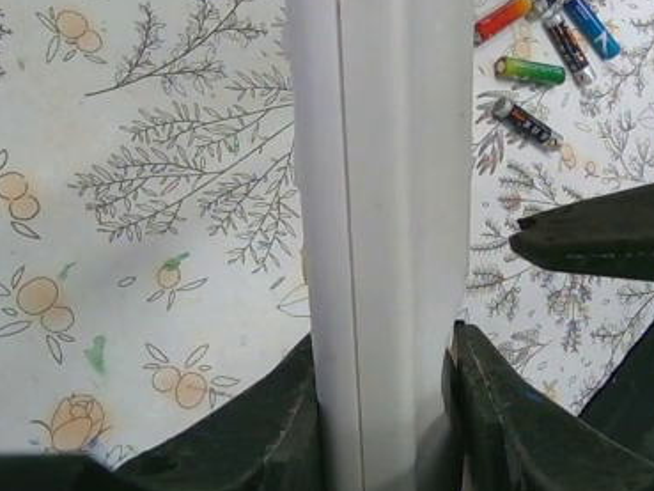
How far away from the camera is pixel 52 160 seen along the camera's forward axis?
24.5 centimetres

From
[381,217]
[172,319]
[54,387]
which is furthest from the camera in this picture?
[172,319]

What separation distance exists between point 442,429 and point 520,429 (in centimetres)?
1.8

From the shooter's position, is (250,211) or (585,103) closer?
(250,211)

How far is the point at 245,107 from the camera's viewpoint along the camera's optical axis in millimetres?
280

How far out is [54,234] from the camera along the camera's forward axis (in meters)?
0.243

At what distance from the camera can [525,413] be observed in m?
0.090

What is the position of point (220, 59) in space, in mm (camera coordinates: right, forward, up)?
(-41, 278, 72)

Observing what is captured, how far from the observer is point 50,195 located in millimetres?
243

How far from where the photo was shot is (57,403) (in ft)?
0.778

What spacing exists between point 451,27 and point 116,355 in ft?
0.651

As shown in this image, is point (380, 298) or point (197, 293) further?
point (197, 293)

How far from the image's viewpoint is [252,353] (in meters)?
0.271

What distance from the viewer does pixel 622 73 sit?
1.306 feet

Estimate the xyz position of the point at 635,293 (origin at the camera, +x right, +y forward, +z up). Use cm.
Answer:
(17.8, 38.3, -2.8)

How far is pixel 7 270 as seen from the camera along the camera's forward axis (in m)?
0.235

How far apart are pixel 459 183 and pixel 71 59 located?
0.655ft

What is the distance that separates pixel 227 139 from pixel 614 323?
0.235 meters

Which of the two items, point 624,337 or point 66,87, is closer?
point 66,87

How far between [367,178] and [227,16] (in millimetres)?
220

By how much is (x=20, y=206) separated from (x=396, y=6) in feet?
0.645

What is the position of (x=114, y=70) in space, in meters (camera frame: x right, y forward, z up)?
(-0.075, 0.258, 0.063)

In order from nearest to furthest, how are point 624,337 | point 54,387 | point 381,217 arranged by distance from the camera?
1. point 381,217
2. point 54,387
3. point 624,337
